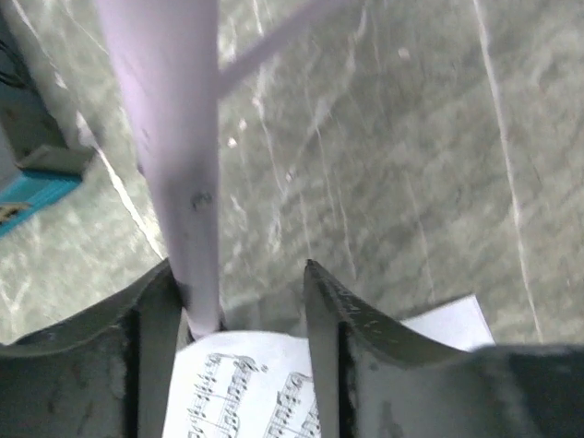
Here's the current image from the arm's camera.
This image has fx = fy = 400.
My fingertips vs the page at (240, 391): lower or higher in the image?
Higher.

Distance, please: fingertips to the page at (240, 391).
Around 0.094 meters.

